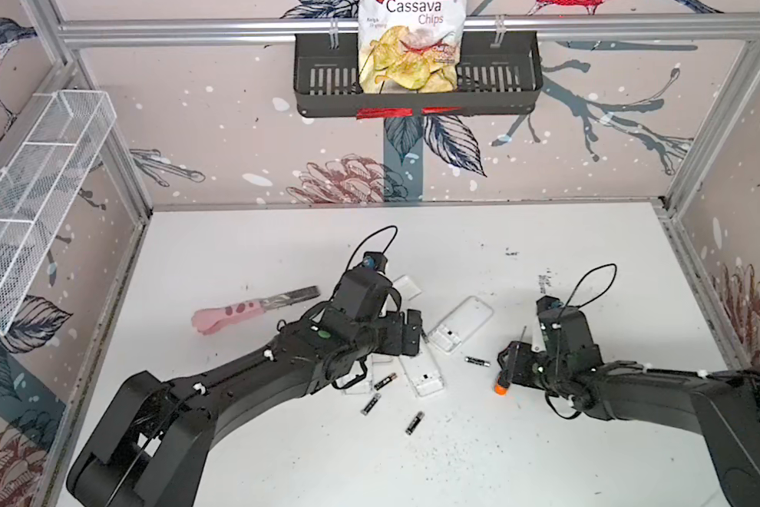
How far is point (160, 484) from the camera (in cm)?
44.9
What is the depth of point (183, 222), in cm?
125.4
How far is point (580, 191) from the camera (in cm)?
126.7
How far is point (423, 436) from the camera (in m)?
0.900
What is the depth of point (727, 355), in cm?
101.7
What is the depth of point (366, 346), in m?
0.747
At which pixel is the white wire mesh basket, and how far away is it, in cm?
(14, 210), 80.0 cm
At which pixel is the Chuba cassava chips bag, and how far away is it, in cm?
(411, 24), 86.2 cm
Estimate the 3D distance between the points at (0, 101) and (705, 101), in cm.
123.1
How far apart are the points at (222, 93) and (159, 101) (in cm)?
12.7
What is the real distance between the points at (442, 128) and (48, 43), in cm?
72.5
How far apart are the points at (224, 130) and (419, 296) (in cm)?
51.5
